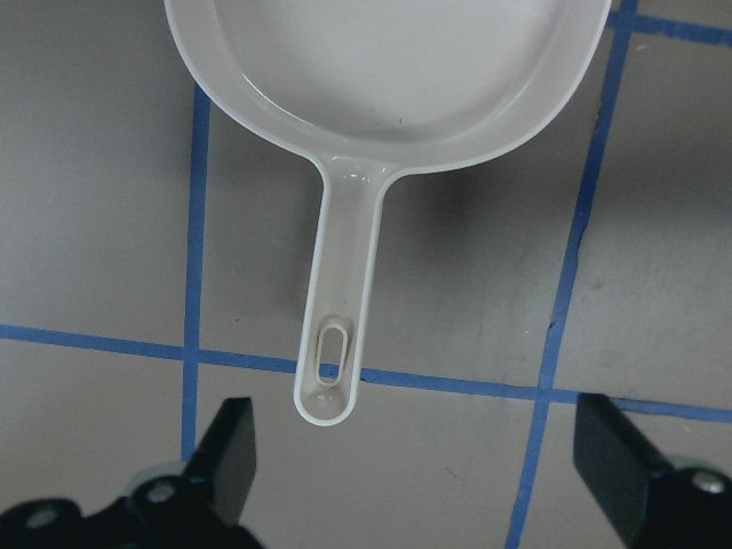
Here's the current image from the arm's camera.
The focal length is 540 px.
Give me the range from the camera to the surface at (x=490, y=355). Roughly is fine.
351 millimeters

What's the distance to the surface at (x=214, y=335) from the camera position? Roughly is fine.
349 millimeters

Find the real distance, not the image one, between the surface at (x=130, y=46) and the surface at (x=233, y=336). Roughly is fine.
184 millimeters

